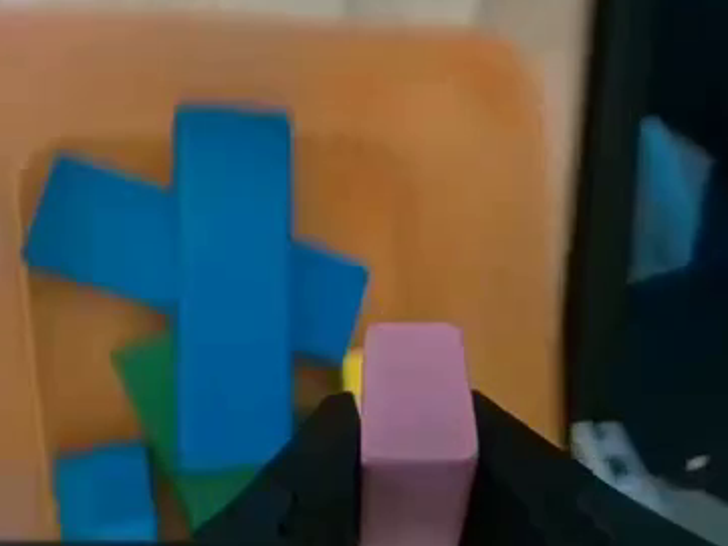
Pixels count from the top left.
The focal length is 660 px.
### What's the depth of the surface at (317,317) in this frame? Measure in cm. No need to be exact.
16 cm.

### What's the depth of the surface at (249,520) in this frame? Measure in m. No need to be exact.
0.06 m.

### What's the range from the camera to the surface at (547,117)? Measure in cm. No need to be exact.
22 cm.

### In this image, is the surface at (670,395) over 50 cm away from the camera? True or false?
False.

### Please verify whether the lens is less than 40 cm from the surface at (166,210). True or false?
True.

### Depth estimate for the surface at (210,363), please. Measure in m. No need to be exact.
0.14 m.

